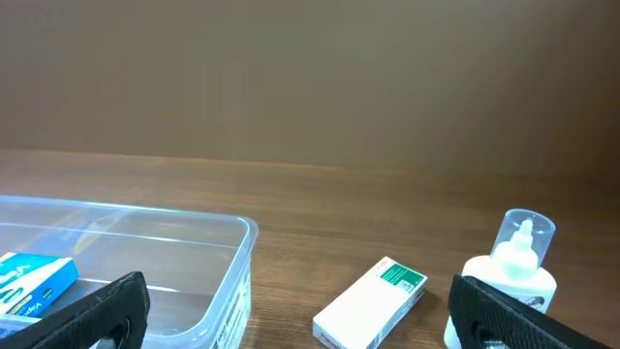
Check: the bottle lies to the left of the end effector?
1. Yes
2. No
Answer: 2
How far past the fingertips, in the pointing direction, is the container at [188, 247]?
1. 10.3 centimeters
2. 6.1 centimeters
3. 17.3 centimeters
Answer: 3
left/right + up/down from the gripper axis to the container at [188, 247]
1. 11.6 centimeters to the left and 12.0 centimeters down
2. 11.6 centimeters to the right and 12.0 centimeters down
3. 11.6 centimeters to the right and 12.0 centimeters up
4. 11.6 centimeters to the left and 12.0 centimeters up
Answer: 1
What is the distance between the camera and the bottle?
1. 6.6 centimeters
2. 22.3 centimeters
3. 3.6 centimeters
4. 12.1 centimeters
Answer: 2
